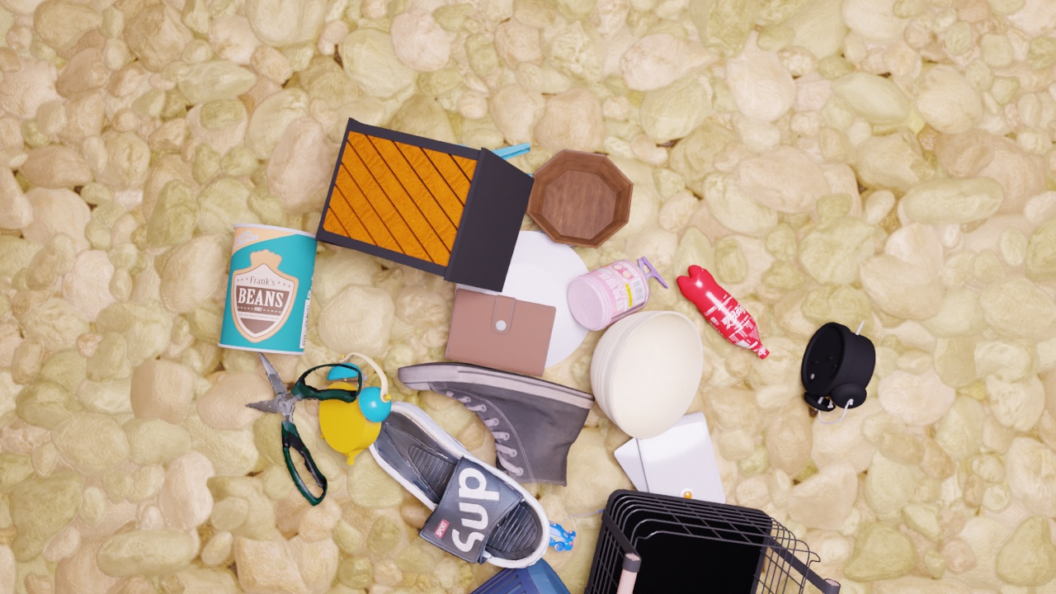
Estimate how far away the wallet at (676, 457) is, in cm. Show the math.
Opposite edges: (615, 457), (716, 457)
Real size ≈ 12.2 cm
Size in pixels = 716 - 615 = 101 px
Focal length ≈ 760 px
Depth = focal length × real size / size in pixels = 760 × 12.2 / 101 = 91.8 cm
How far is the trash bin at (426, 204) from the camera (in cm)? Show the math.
Opposite edges: (331, 177), (520, 231)
Real size ≈ 22.3 cm
Size in pixels = √((520 - 331)² + (231 - 177)²) = 197 px
Depth = focal length × real size / size in pixels = 760 × 22.3 / 197 = 86.0 cm
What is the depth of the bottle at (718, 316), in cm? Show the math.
Opposite edges: (685, 274), (767, 356)
Real size ≈ 14.0 cm
Size in pixels = √((767 - 685)² + (356 - 274)²) = 116 px
Depth = focal length × real size / size in pixels = 760 × 14.0 / 116 = 91.7 cm
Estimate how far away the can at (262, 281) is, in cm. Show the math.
Opposite edges: (277, 226), (260, 352)
Real size ≈ 15.2 cm
Size in pixels = √((277 - 260)² + (352 - 226)²) = 127 px
Depth = focal length × real size / size in pixels = 760 × 15.2 / 127 = 91.0 cm
